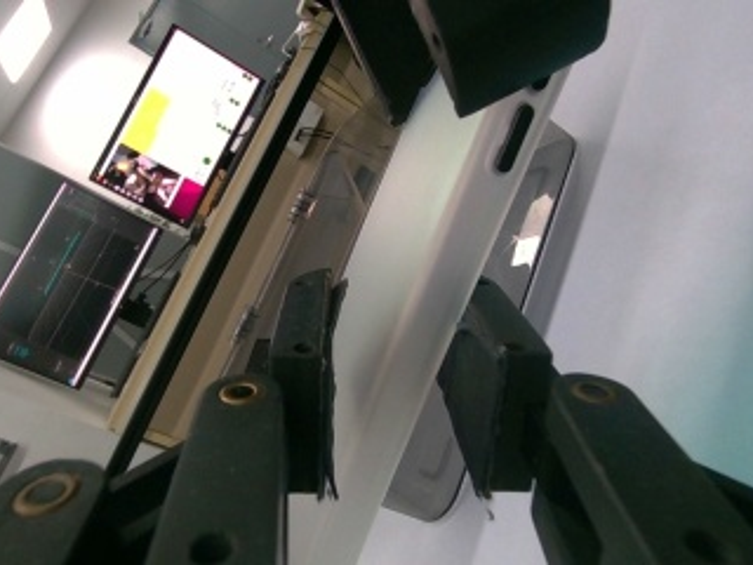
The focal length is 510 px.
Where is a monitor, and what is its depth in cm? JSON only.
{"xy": [172, 137], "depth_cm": 175.0}
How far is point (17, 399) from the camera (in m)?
1.228
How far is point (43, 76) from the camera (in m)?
3.267
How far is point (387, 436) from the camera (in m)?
0.083
